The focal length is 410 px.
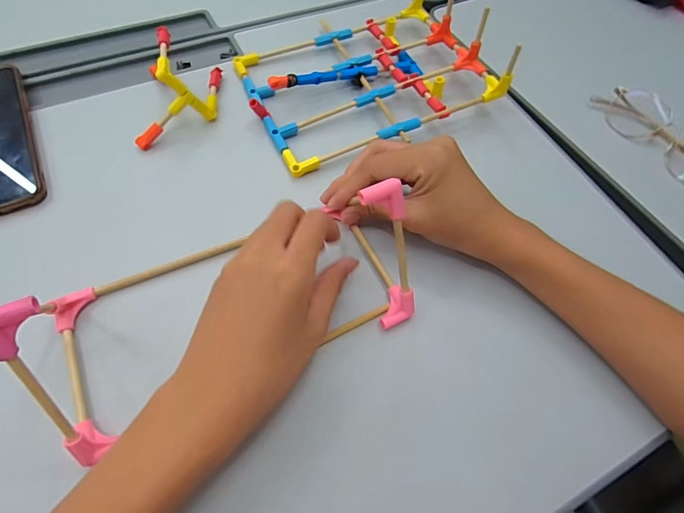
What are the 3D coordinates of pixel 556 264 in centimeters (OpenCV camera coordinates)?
(14.2, 0.4, 27.7)

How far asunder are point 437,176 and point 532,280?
0.10 meters

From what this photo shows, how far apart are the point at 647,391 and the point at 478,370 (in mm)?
108

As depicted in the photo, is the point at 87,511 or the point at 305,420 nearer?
the point at 87,511

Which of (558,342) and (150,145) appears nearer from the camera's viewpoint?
(558,342)

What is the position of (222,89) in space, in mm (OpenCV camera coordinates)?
(-115, -161, 380)

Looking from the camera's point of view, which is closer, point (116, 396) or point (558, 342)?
point (116, 396)

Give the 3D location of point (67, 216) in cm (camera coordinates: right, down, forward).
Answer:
(-21.7, -3.2, 31.5)

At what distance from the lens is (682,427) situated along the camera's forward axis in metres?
0.27

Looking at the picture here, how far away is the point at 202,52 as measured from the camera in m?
0.41

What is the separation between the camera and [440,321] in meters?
0.29

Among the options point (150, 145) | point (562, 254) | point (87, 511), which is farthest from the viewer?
point (150, 145)

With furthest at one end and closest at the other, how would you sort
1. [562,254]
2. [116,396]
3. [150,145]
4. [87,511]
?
[150,145] > [562,254] > [116,396] > [87,511]

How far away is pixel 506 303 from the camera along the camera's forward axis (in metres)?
0.30

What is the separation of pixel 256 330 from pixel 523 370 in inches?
7.21

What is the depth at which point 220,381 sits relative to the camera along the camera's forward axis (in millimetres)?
206

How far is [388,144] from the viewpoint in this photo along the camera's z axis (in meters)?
0.31

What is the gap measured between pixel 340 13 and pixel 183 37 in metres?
0.20

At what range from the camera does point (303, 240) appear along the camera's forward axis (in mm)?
230

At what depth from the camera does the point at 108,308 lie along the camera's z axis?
280 mm

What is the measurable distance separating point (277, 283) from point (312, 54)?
0.993ft

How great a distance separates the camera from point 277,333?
21.4 cm

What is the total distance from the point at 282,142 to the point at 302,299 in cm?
18.0
